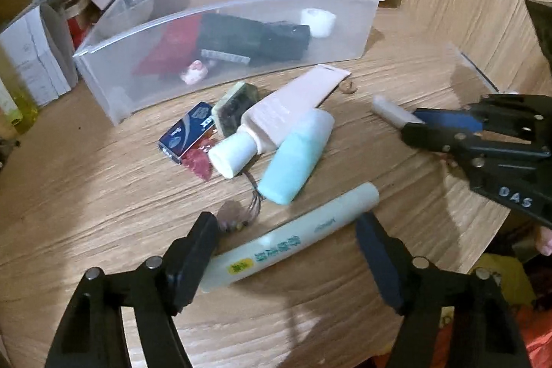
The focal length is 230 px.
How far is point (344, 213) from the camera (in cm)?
11.7
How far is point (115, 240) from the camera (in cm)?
11.2
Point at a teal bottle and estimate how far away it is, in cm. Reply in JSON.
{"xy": [296, 161], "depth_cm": 13.6}
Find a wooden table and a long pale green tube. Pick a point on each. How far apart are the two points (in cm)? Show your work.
Wooden table: pixel (98, 206), depth ≈ 12.3 cm
Long pale green tube: pixel (288, 244), depth ≈ 10.6 cm
Gap across the image ≈ 13.5 cm
Depth gap = 12.3 - 10.6 = 1.7 cm
Total distance = sqrt(gap across the image^2 + depth gap^2) = sqrt(13.5^2 + 1.7^2) = 13.6 cm
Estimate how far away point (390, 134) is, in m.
0.167
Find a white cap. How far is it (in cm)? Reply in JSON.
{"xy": [232, 155], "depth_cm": 13.0}
